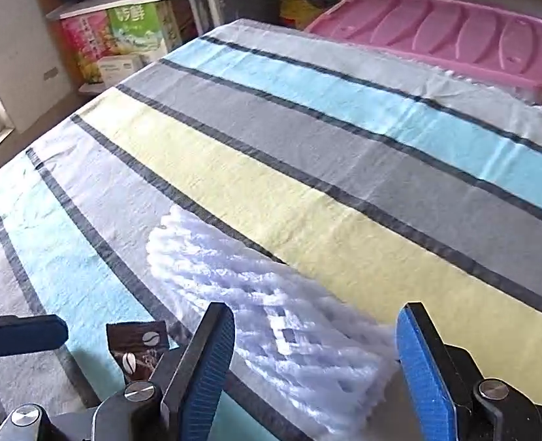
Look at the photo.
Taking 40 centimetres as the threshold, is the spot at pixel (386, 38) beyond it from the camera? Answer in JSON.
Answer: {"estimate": true}
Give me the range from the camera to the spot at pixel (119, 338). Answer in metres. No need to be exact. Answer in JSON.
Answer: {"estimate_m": 0.15}
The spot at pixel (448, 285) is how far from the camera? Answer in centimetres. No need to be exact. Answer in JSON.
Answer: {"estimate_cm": 16}
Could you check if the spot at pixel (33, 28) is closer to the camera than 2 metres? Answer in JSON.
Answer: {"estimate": true}
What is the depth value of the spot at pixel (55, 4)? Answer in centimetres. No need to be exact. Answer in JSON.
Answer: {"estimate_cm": 118}
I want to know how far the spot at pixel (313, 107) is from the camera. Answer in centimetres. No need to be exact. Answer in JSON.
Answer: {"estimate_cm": 26}
